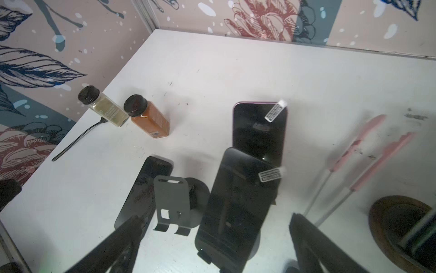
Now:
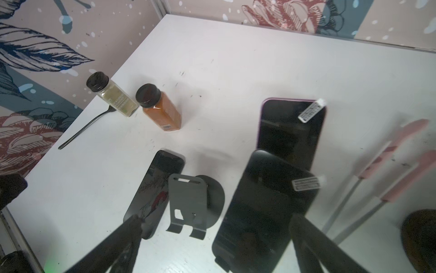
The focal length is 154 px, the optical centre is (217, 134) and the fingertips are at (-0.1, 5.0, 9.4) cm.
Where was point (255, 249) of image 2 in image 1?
[231, 238]
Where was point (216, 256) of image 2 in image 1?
[199, 250]
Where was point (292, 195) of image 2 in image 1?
[260, 187]
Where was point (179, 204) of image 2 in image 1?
[165, 204]
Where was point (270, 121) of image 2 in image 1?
[241, 123]
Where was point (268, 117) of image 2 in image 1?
[239, 119]
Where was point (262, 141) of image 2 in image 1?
[236, 141]
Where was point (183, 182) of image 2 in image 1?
[167, 183]
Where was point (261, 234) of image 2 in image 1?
[236, 225]
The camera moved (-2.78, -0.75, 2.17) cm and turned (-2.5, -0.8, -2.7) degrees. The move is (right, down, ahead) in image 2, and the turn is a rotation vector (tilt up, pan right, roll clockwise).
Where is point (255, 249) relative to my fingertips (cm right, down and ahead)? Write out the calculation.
In image 1: (231, 238)
Lens distortion: small
Corrected for the turn = (231, 238) rotated by (2.5, 0.8, 2.7) degrees = (228, 229)
Shift in x = 228 − 255 = -27 px
Pixels from centre = 228 − 217 = 11 px
Depth = (focal length × move right − pixels from centre × move ahead) ÷ shift = (154 × (-2.78) − 11 × 2.17) ÷ (-27) = (-428.12 − 23.87) ÷ (-27) = -451.99 ÷ (-27) = 16.7 cm
Right of the camera ≈ 4.1 cm
Down from the camera ≈ 11.7 cm
Offset = (right, down, depth) − fingertips = (4.1, 11.7, 16.7) − (-0.1, 5.0, 9.4) = (4.2, 6.7, 7.3) cm
Between the fingers? no
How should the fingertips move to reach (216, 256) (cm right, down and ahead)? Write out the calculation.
In image 1: (199, 250)
Lens distortion: small
Corrected for the turn = (199, 250) rotated by (2.5, 0.8, 2.7) degrees = (197, 239)
Shift in x = 197 − 216 = -19 px
Pixels from centre = 197 − 217 = -20 px
Depth = (focal length × move right − pixels from centre × move ahead) ÷ shift = (154 × (-2.78) − (-20) × 2.17) ÷ (-19) = (-428.12 − (-43.4)) ÷ (-19) = -384.72 ÷ (-19) = 20.2 cm
Right of the camera ≈ -0.1 cm
Down from the camera ≈ 15.1 cm
Offset = (right, down, depth) − fingertips = (-0.1, 15.1, 20.2) − (-0.1, 5.0, 9.4) = (0.0, 10.1, 10.8) cm
Between the fingers? no
